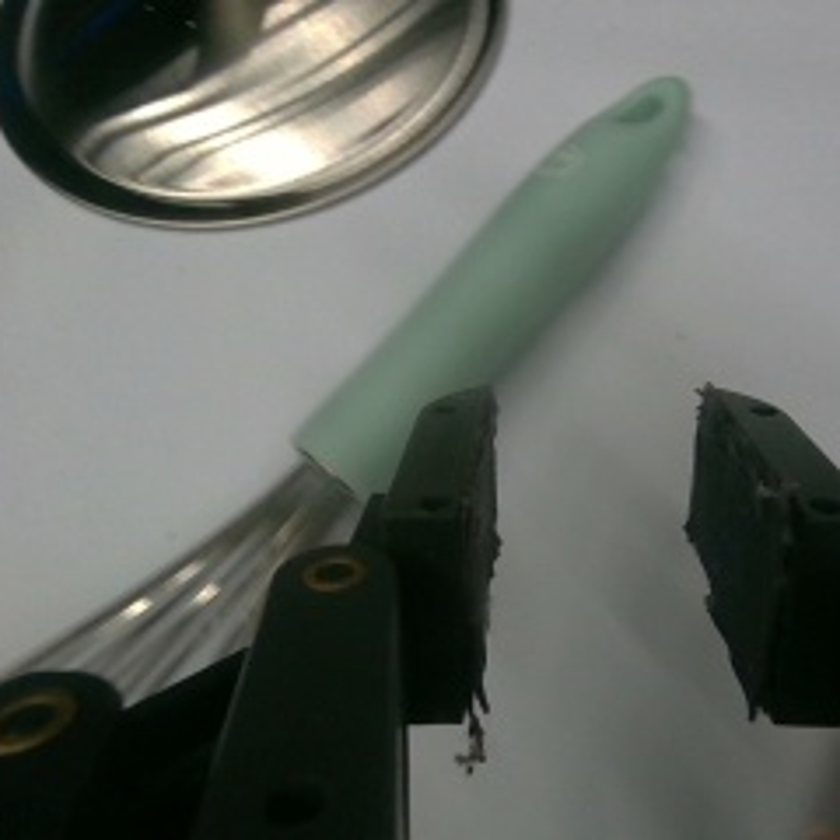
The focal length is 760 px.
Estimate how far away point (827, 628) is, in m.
0.074
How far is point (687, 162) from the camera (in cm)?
19.0
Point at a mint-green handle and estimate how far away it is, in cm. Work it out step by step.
Location: (540, 250)
Edges: (471, 245), (545, 319)
Span in the image = √((545 - 471)² + (319 - 245)²) = 105 px
Real span ≈ 2.4 cm
Depth = focal length × real span / span in the image = 760 × 2.4 / 105 = 17.4 cm
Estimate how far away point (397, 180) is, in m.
0.192
